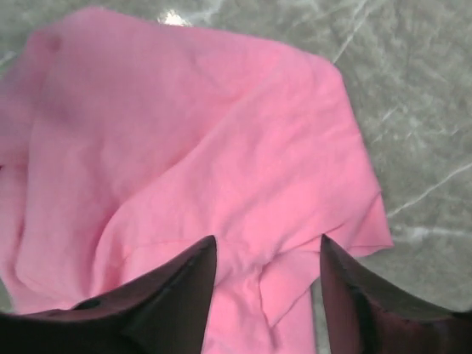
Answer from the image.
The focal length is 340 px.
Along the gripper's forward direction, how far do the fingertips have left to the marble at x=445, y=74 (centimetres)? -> 18.1 cm
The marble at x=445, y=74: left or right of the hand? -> Right
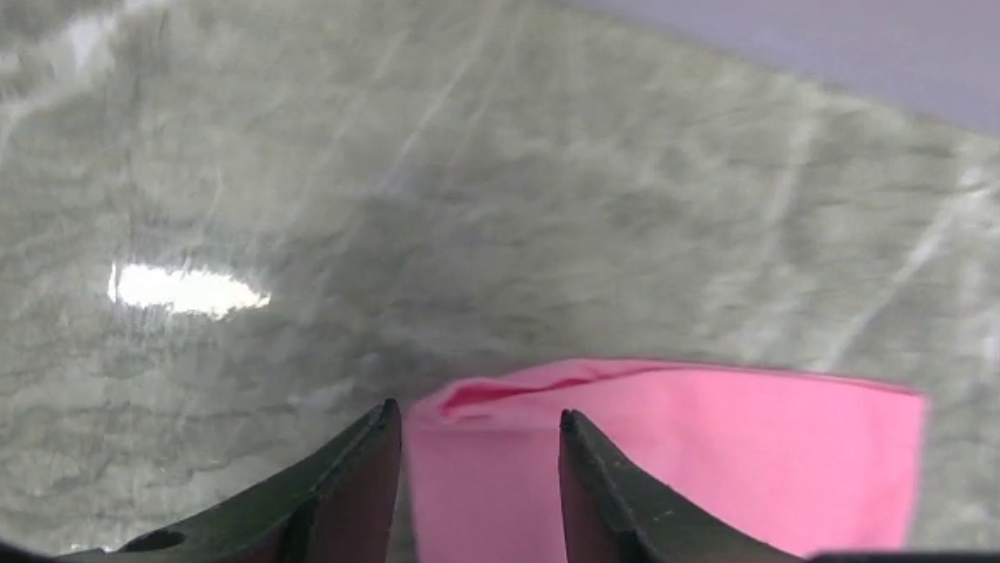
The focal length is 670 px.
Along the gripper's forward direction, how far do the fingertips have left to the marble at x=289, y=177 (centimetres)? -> 6.3 cm
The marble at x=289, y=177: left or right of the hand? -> Left
